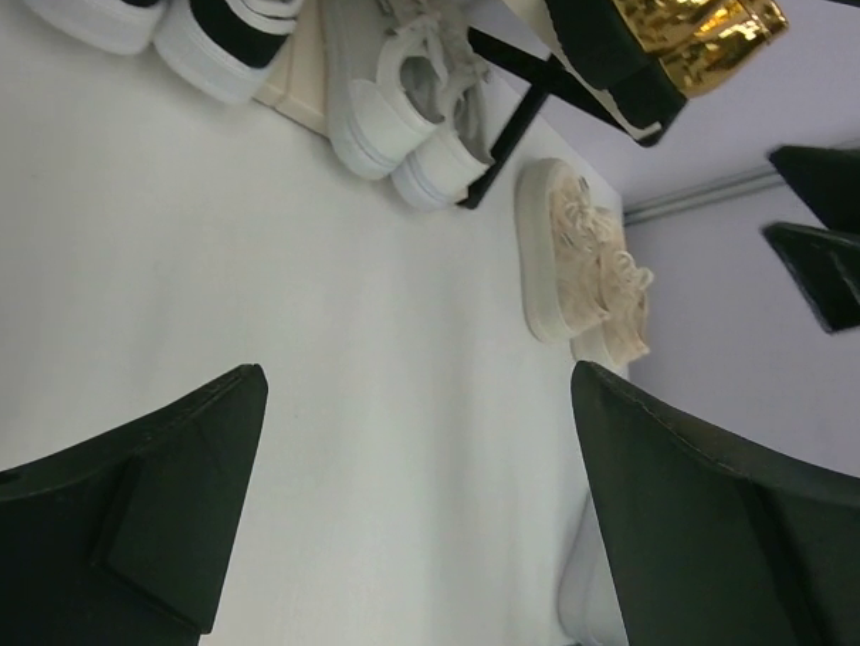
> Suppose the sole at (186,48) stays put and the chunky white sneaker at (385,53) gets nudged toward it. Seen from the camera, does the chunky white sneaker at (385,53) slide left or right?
Left.
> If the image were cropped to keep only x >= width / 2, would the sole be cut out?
Yes.
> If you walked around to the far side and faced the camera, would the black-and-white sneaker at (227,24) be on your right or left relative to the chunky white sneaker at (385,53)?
Right.
